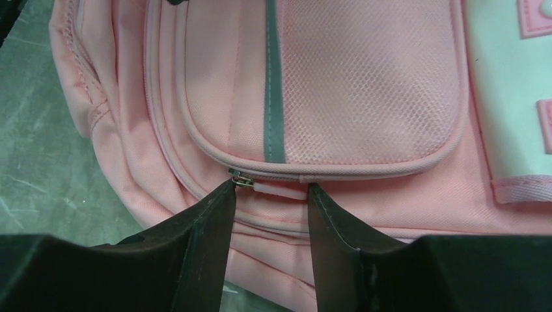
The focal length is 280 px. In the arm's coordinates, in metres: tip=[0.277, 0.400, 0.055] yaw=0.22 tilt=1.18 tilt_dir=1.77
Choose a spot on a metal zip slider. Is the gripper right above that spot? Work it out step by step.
Metal zip slider: pixel (242, 181)
Going straight down, the gripper lands at: (270, 190)
Error right in the picture ≈ -0.014 m
Error up in the picture ≈ 0.003 m
Picture right, in the arm's axes = (cos(yaw), sin(yaw)) = (cos(0.22), sin(0.22)) = (0.976, 0.218)
Picture up, in the arm's axes = (-sin(yaw), cos(yaw)) = (-0.218, 0.976)
Move = error right * picture right + error up * picture up = -0.014 * (0.976, 0.218) + 0.003 * (-0.218, 0.976) = (-0.014, 0.000) m
Target = tip + move = (0.277, 0.400) + (-0.014, 0.000) = (0.263, 0.400) m
Distance to move = sqrt((-0.014)^2 + 0.000^2) = 0.014 m
Lined up (within 0.02 m)? 0.014 < 0.02, so yes
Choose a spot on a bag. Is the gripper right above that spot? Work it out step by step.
Bag: pixel (271, 93)
Going straight down, the gripper lands at: (270, 190)
Error right in the picture ≈ 0.000 m
Error up in the picture ≈ 0.044 m
Picture right, in the arm's axes = (cos(yaw), sin(yaw)) = (cos(0.22), sin(0.22)) = (0.976, 0.218)
Picture up, in the arm's axes = (-sin(yaw), cos(yaw)) = (-0.218, 0.976)
Move = error right * picture right + error up * picture up = 0.000 * (0.976, 0.218) + 0.044 * (-0.218, 0.976) = (-0.010, 0.043) m
Target = tip + move = (0.277, 0.400) + (-0.010, 0.043) = (0.267, 0.443) m
Distance to move = sqrt((-0.010)^2 + 0.043^2) = 0.044 m
Lined up (within 0.02 m)? 0.044 >= 0.02, so no
